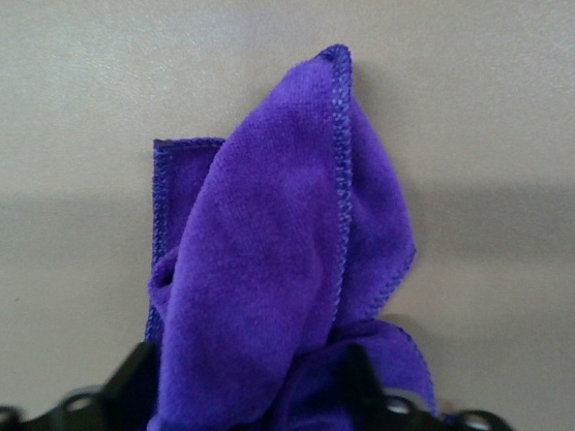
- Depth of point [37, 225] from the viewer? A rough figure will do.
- I'd say 7 inches.
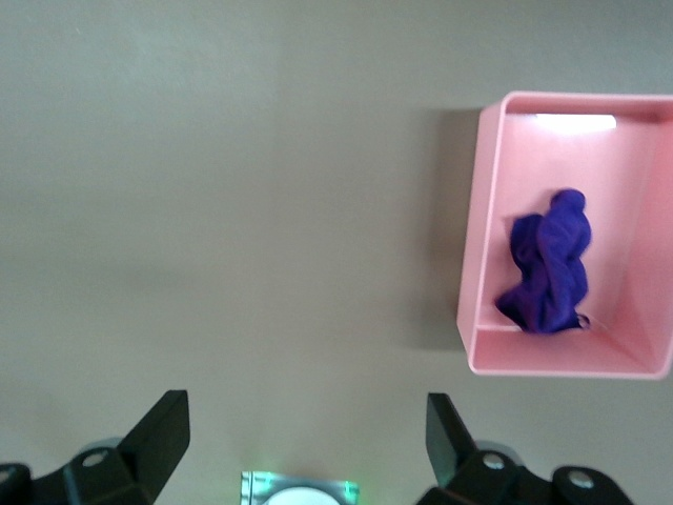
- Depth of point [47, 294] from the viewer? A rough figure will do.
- I'd say 23 inches.
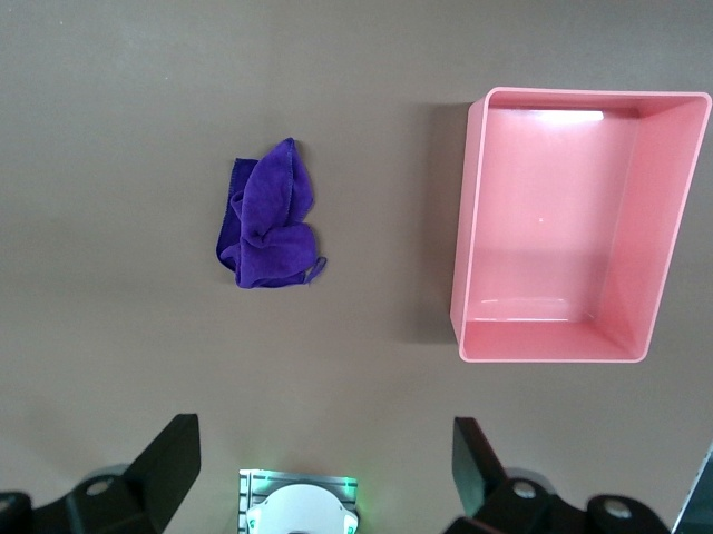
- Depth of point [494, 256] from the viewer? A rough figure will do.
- I'd say 24 inches.
